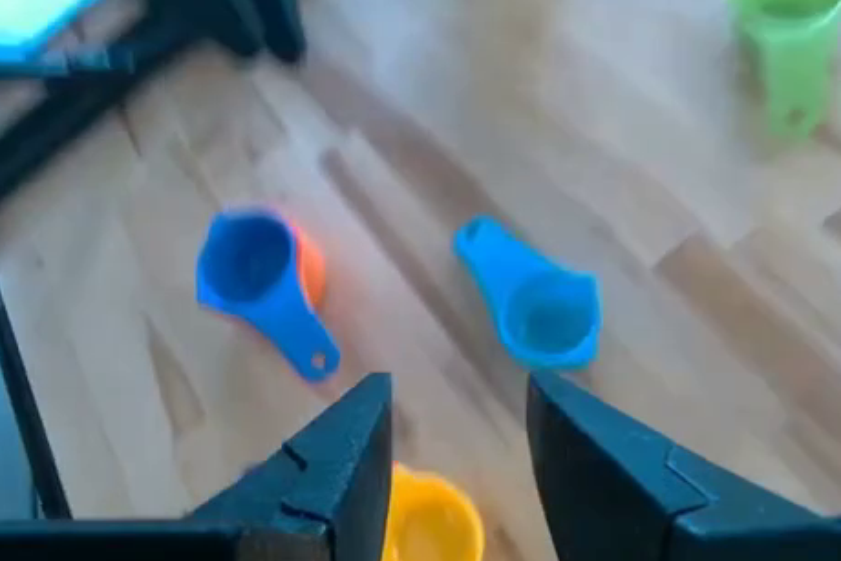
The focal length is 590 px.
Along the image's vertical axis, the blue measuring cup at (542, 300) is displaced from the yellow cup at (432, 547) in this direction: up.
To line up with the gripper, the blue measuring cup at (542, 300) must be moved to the left in this image.
